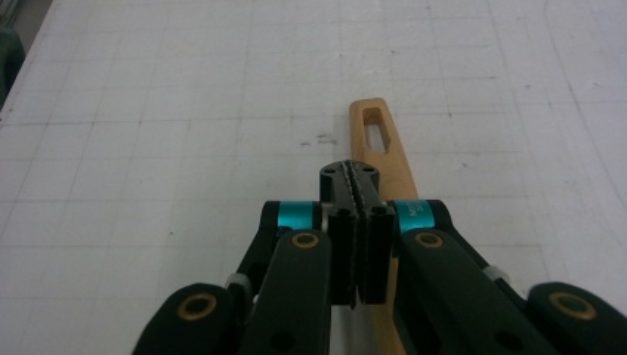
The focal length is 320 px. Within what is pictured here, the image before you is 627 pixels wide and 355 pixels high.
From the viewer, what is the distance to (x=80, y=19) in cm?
18.0

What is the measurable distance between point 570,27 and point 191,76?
18.9 cm

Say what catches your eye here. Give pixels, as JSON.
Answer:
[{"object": "flat wooden handle", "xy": [380, 141]}]

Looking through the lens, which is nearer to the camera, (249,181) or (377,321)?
(377,321)

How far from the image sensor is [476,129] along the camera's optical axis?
0.138 meters

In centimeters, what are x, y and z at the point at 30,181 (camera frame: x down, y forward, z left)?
(0.2, 13.9, 12.4)

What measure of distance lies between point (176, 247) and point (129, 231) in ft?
0.071

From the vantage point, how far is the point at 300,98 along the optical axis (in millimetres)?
149

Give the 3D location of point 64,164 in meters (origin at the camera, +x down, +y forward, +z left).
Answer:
(-0.005, 0.142, 0.111)

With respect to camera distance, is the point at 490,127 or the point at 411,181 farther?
the point at 490,127

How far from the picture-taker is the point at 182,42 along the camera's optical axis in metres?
0.168

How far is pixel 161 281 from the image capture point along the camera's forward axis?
119 millimetres

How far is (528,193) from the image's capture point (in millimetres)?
125

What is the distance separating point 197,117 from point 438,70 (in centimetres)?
11.5

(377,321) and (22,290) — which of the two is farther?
(22,290)

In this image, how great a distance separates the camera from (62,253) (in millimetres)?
125

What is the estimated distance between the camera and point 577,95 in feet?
0.466

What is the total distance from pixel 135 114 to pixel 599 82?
0.214 m
